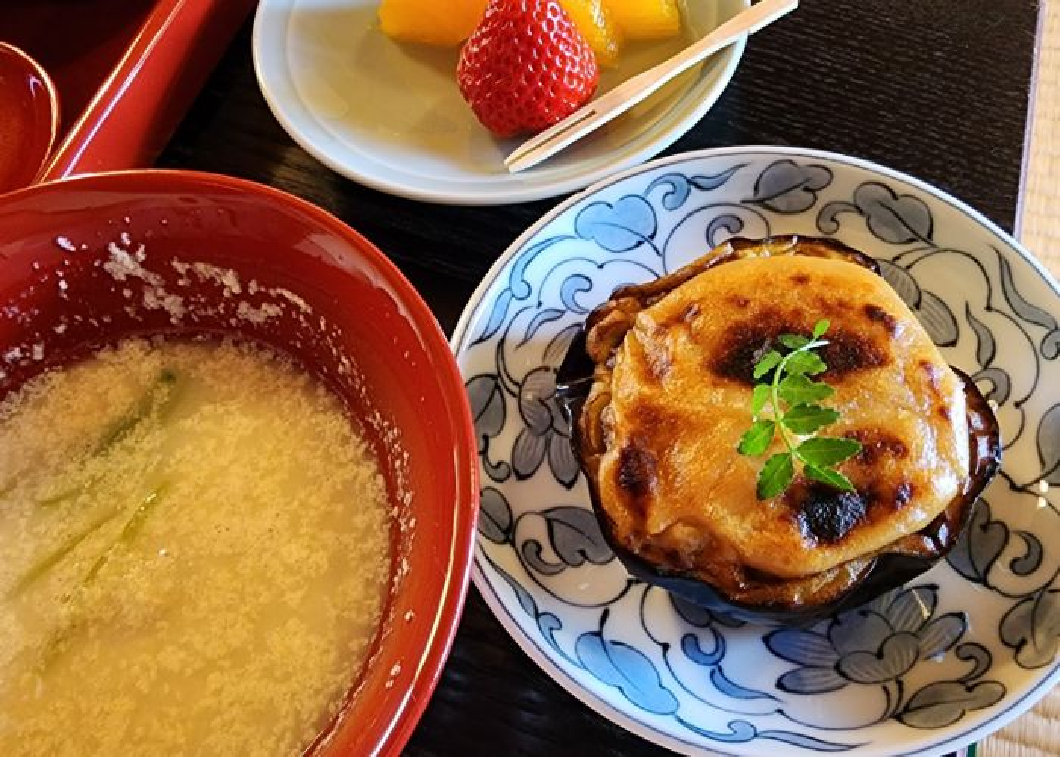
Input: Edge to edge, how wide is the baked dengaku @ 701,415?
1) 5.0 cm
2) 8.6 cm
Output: 2
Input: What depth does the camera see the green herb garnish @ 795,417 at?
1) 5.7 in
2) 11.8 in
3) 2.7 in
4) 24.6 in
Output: 2
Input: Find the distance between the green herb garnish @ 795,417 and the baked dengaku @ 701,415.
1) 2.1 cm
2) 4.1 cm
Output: 1
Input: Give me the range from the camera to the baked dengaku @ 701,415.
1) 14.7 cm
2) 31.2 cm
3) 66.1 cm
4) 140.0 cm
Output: 2
